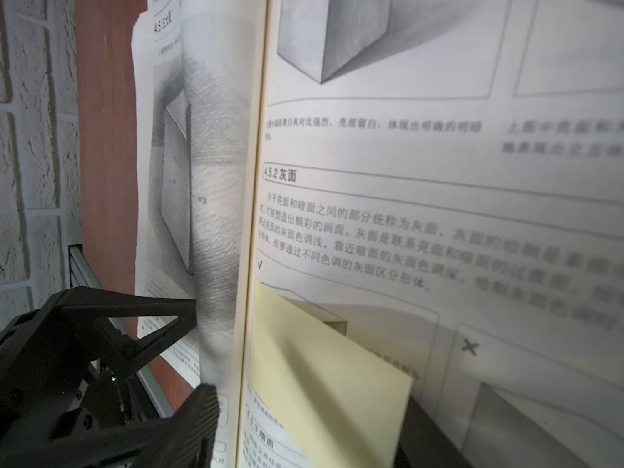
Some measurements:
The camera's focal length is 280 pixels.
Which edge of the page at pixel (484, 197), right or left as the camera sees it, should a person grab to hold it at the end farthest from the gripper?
Right.
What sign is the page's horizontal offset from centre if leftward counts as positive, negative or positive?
Negative.
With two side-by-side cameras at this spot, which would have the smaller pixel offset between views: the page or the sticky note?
The sticky note.
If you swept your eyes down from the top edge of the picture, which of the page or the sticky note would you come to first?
The page.
